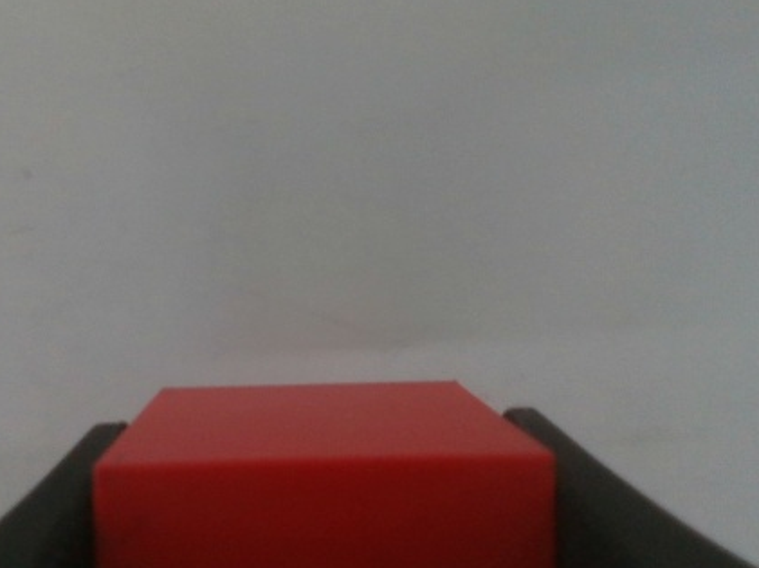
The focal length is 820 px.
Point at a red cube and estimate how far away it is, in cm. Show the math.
Position in the image: (310, 491)
Edges: (94, 490), (552, 490)
Size in pixels = 552 − 94 = 458 px
Physical size ≈ 5.4 cm
Distance = focal length × physical size / size in pixels = 820 × 5.4 / 458 = 9.7 cm
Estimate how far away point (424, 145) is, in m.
0.200
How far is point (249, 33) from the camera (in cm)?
18.9
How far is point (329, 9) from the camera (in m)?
0.194
